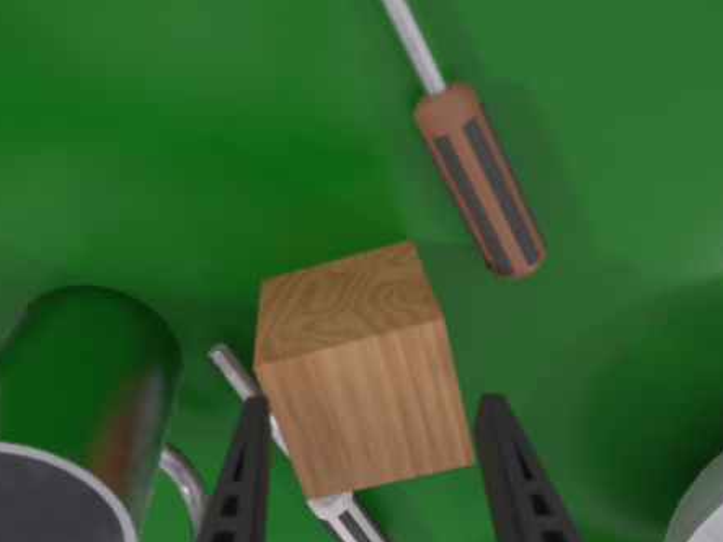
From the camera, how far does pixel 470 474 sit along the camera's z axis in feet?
0.924

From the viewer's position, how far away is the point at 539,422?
271 millimetres

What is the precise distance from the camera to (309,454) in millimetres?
197

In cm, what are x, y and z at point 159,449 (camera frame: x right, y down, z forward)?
(-6.5, 5.8, 19.7)

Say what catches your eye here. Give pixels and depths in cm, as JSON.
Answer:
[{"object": "screwdriver", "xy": [457, 134], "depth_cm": 19.5}, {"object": "block", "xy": [359, 373], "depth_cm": 18.5}, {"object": "mug", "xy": [67, 412], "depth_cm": 16.5}]

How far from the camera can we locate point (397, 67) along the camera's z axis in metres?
0.203

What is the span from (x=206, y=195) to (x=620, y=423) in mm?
195

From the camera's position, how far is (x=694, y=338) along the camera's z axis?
259mm

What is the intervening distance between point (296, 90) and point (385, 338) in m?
0.084

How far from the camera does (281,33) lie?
195 millimetres

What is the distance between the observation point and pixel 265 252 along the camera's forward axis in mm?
226

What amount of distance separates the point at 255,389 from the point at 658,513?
201 mm

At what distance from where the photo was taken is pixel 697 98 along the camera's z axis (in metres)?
0.218

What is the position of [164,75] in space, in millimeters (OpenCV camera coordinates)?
(-62, -61, 197)

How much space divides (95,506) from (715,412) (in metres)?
0.251
